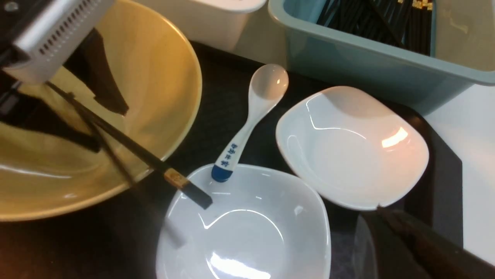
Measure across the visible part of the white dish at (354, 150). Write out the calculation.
Real size ≈ 13.0 cm
Edges: (295, 105), (407, 192)
Size in pixels = √((407 - 295)² + (192 - 105)²) = 142 px
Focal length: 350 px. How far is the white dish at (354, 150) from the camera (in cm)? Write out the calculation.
Depth = focal length × real size / size in pixels = 350 × 13.0 / 142 = 32.0 cm
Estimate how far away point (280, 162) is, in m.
0.345
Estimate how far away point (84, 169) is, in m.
0.315
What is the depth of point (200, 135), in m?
0.357
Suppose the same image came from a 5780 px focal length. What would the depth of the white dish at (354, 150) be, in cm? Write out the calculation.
Depth = focal length × real size / size in pixels = 5780 × 13.0 / 142 = 529.2 cm
